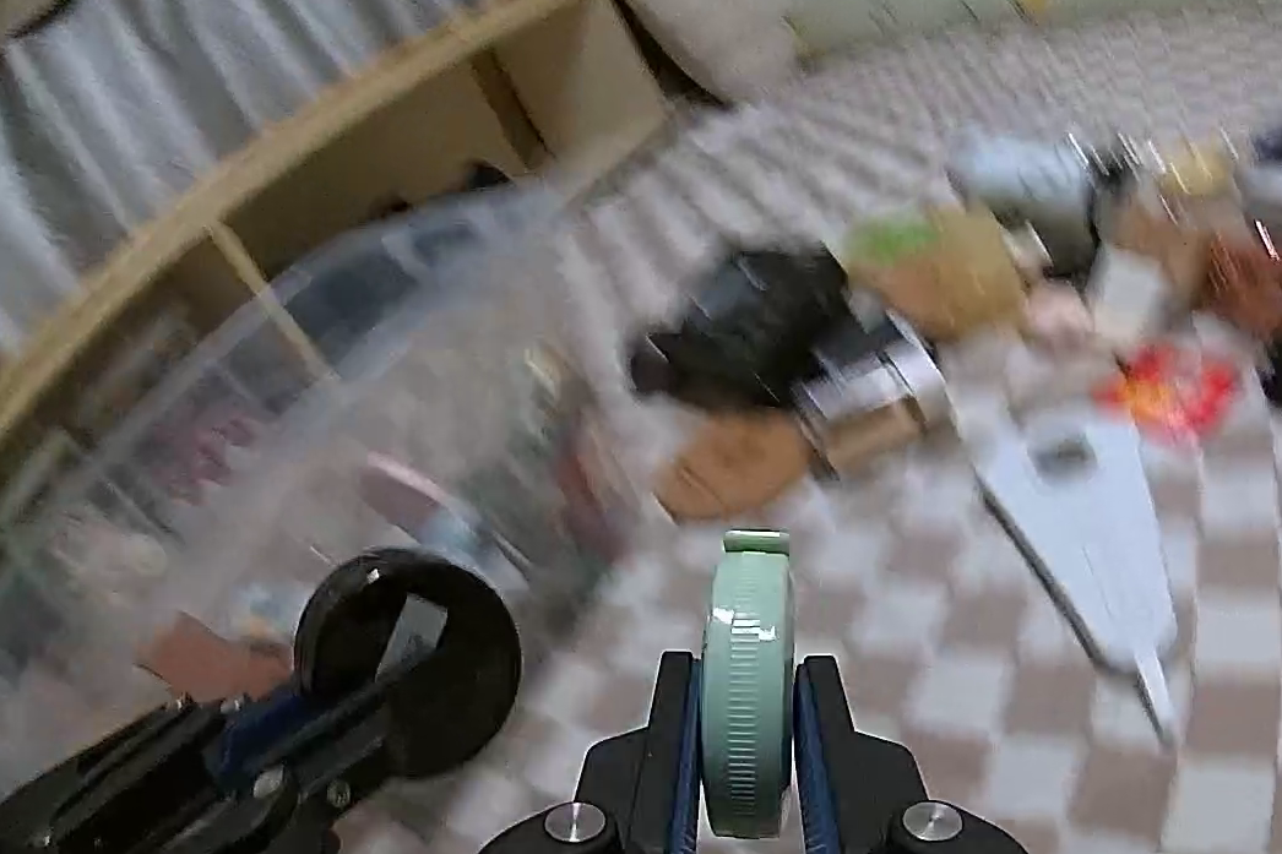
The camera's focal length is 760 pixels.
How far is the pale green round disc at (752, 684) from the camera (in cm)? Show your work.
Real size ≈ 1.3 cm
Edges: (700, 682), (792, 686)
Size in pixels = sqrt((792 - 700)^2 + (686 - 682)^2) = 92 px
Distance = focal length * real size / size in pixels = 760 * 1.3 / 92 = 10.7 cm
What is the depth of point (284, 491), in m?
0.231
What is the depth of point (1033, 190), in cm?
50.5
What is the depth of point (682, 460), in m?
0.490
